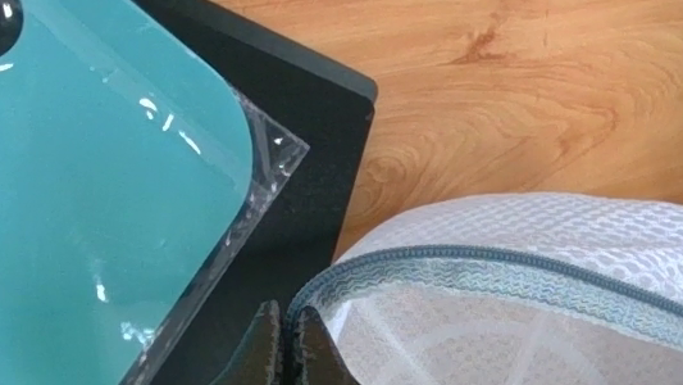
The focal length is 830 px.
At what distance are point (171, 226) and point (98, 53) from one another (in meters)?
0.058

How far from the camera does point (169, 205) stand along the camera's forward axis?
10.14 inches

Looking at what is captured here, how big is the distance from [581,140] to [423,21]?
0.083m

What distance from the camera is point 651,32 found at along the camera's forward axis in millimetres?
363

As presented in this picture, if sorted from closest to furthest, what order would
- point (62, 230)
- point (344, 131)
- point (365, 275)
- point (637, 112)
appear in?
point (365, 275), point (62, 230), point (344, 131), point (637, 112)

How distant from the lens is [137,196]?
9.99 inches

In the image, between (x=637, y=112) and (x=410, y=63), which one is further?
(x=637, y=112)

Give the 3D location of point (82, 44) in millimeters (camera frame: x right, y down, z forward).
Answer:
(-80, -45, 253)

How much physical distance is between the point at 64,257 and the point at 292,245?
0.240 ft

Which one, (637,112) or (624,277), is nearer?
(624,277)

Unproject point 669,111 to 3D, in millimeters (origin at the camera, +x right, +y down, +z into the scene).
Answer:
(139, -34, 364)

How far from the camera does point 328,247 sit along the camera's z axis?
0.280 meters

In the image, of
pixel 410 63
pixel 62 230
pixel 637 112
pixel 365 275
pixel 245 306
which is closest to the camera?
pixel 365 275

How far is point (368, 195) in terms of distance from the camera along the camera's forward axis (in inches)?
11.68

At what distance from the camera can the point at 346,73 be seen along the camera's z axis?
0.293 m

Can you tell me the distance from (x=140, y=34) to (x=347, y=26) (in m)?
0.077

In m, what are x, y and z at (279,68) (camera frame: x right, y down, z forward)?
(-0.021, -0.041, 0.280)

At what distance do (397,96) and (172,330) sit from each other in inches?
4.64

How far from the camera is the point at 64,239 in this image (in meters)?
0.243

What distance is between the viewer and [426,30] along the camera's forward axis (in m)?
0.314

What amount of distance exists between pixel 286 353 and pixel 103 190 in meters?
0.145

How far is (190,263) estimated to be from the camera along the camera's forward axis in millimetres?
258

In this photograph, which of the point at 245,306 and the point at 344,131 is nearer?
the point at 245,306
